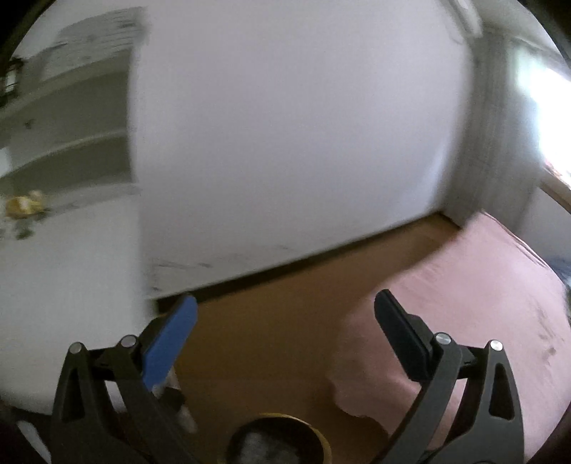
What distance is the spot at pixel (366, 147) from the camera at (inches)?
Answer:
35.0 in
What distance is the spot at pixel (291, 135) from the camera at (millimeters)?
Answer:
686 mm
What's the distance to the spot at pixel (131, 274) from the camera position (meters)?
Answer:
0.211 m
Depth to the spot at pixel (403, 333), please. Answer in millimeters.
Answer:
76 mm
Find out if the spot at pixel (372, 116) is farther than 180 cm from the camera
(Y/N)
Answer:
N
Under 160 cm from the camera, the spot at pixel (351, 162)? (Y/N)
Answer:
Y
